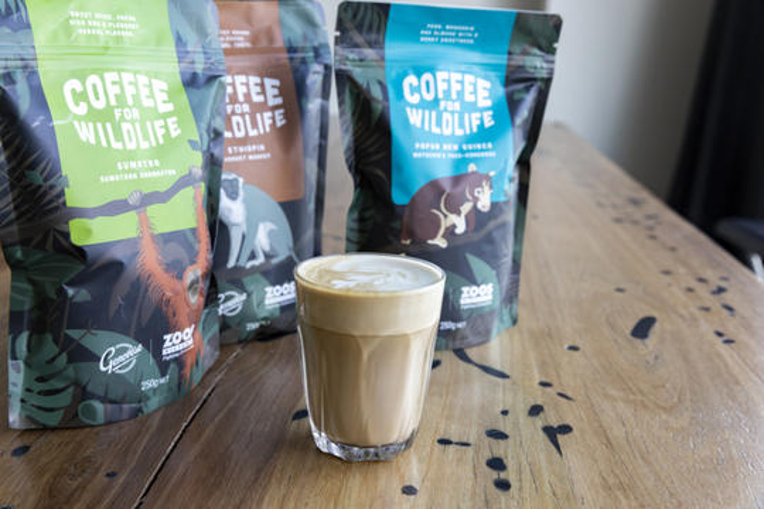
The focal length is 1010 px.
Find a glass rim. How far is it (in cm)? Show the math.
Location: (371, 291)
Opposite edges: (293, 275), (444, 277)
Span in the image = sqrt((444 - 293)^2 + (277 - 275)^2) = 151 px
True span: about 8.1 cm
Distance = focal length * true span / span in the image = 1010 * 8.1 / 151 = 54.2 cm
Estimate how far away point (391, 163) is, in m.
0.651
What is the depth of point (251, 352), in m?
0.639
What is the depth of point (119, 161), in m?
0.551
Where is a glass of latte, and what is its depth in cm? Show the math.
Location: (367, 349)
Opposite edges: (361, 460), (372, 253)
Span in the image = sqrt((372 - 361)^2 + (460 - 253)^2) = 207 px
True span: about 10.8 cm
Distance = focal length * true span / span in the image = 1010 * 10.8 / 207 = 52.7 cm
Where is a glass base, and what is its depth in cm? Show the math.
Location: (360, 450)
Opposite edges: (316, 446), (406, 448)
Span in the image = sqrt((406 - 316)^2 + (448 - 446)^2) = 90 px
True span: about 4.7 cm
Distance = focal length * true span / span in the image = 1010 * 4.7 / 90 = 52.7 cm
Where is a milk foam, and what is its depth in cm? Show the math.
Location: (369, 273)
Opposite edges: (300, 272), (440, 275)
Span in the image = sqrt((440 - 300)^2 + (275 - 272)^2) = 140 px
True span: about 7.5 cm
Distance = focal length * true span / span in the image = 1010 * 7.5 / 140 = 54.1 cm
